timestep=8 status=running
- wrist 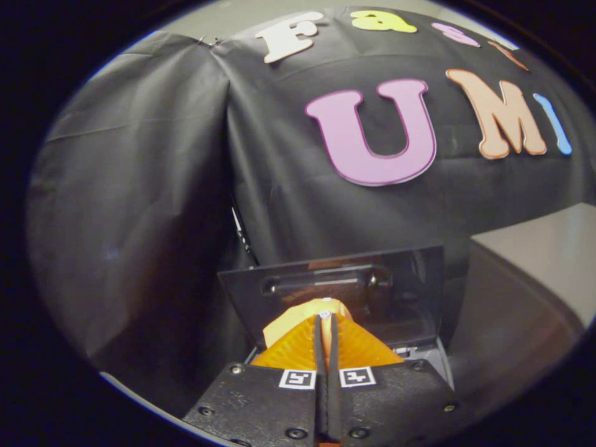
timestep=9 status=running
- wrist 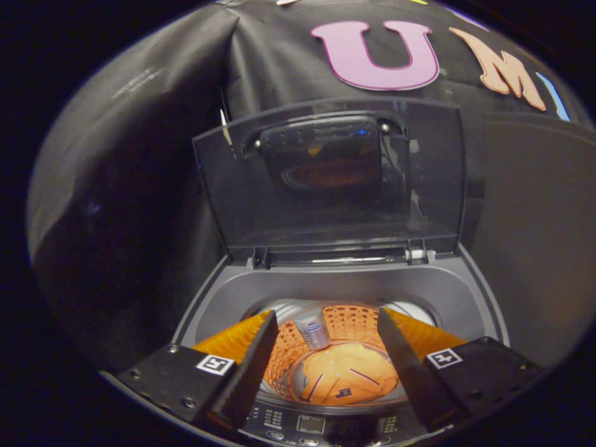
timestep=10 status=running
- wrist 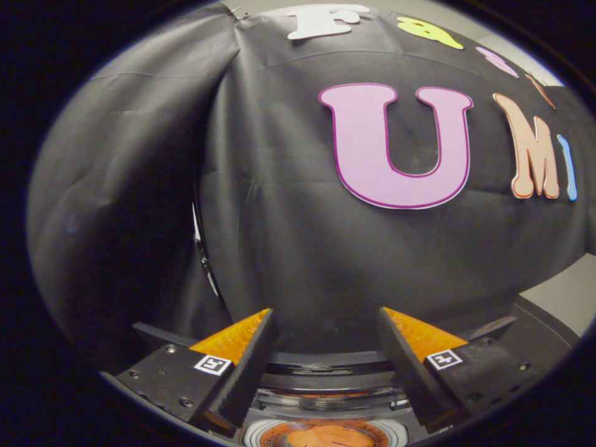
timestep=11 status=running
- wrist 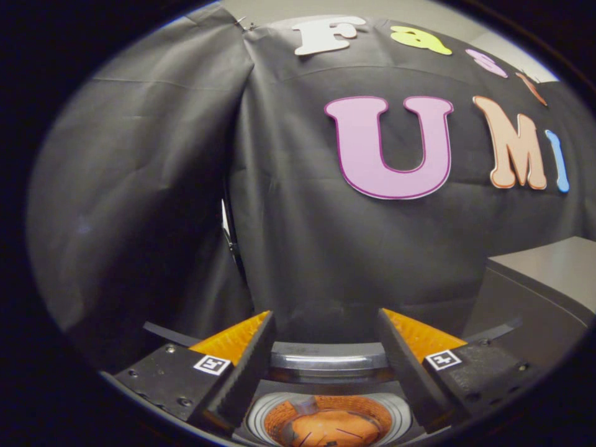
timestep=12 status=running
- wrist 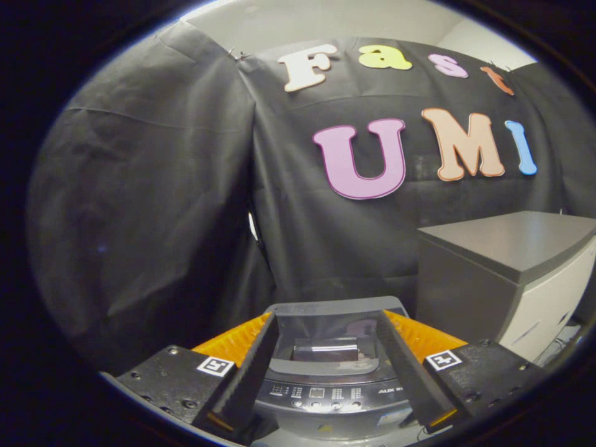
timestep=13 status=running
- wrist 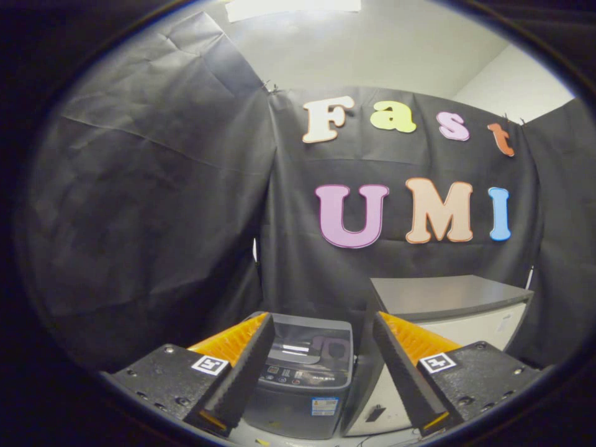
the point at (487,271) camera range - 57.5 cm.
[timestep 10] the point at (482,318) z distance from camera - 31.2 cm.
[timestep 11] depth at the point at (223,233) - 41.4 cm.
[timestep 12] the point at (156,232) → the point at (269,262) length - 38.8 cm.
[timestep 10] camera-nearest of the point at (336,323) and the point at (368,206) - The point at (368,206).
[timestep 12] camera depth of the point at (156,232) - 32.0 cm.
